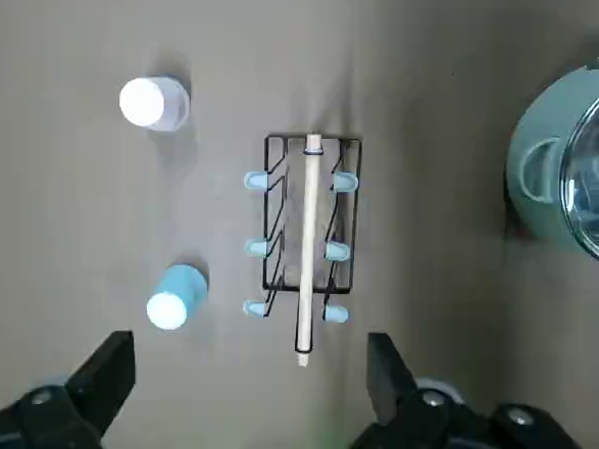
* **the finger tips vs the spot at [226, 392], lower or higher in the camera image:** higher
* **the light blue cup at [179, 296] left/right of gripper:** left
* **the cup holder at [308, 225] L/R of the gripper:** right
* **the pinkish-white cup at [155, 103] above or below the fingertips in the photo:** above
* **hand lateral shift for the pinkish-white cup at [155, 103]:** 5.6 inches left
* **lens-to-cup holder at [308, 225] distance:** 15.7 inches
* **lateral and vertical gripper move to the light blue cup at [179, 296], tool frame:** 4.9 inches left; 4.4 inches down
